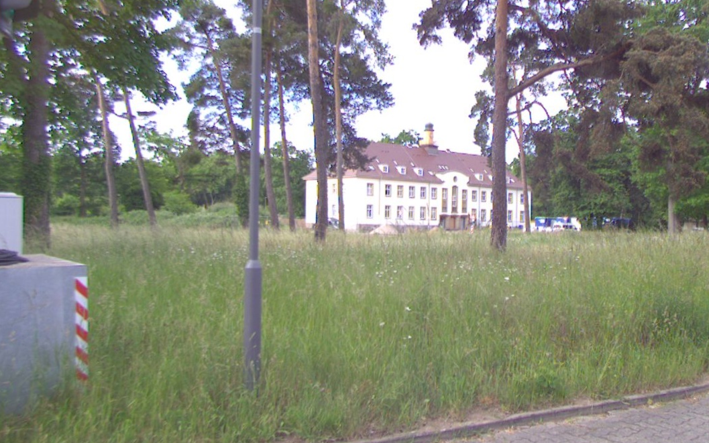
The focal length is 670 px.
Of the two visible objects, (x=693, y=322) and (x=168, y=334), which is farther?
(x=693, y=322)

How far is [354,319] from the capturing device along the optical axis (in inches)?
225

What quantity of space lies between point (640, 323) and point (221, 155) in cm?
5649

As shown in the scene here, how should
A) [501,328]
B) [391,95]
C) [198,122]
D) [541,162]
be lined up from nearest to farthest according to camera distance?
[501,328] → [541,162] → [391,95] → [198,122]

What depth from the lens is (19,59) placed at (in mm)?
15314

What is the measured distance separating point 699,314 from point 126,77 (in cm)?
1485

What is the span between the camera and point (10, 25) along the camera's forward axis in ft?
16.1

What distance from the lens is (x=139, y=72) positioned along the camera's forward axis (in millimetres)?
18048

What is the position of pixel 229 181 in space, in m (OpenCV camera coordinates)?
(-9.95, -3.13, 55.73)

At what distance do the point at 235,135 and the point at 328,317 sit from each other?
50678mm

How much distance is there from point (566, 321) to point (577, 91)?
578 inches

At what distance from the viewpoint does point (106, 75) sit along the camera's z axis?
17314mm

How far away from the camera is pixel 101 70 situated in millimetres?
17264

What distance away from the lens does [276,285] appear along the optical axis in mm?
7449

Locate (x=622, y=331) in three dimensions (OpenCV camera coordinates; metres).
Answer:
(2.53, 1.00, 6.02)

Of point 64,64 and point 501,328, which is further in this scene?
point 64,64

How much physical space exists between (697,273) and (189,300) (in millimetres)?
5117

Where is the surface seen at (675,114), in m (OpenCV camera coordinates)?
(7.98, -2.55, 15.79)

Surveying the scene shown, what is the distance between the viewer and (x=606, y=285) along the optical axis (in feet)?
22.3

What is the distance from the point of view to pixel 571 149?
56.3ft

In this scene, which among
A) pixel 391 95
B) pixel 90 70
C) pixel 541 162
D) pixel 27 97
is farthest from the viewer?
pixel 391 95

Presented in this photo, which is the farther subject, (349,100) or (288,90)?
(349,100)

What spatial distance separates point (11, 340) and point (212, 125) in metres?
56.0
